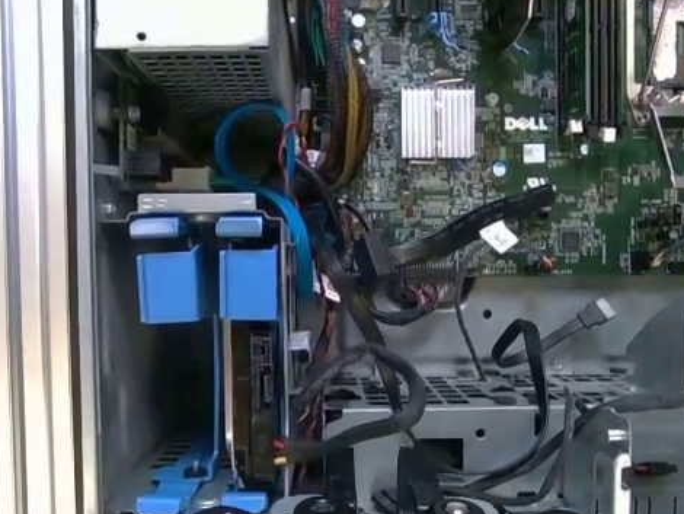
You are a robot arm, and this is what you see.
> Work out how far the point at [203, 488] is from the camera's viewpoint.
Roughly 0.233 meters.
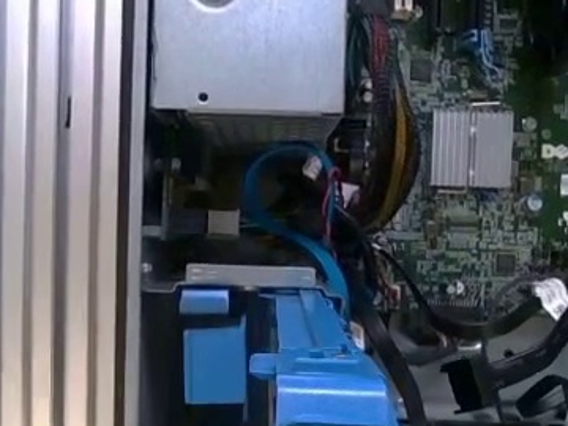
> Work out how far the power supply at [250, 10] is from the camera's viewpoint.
Roughly 0.204 meters.
